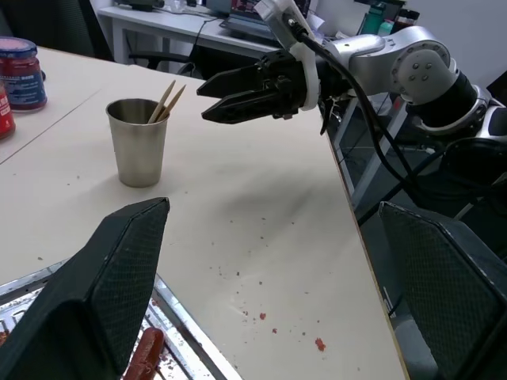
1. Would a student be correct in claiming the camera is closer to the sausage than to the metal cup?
yes
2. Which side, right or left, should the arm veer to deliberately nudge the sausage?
left
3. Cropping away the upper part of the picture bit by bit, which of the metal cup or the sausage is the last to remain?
the sausage
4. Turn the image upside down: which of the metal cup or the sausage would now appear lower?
the metal cup
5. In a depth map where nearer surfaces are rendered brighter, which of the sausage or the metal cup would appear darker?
the metal cup
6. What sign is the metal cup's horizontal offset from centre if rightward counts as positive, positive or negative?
negative
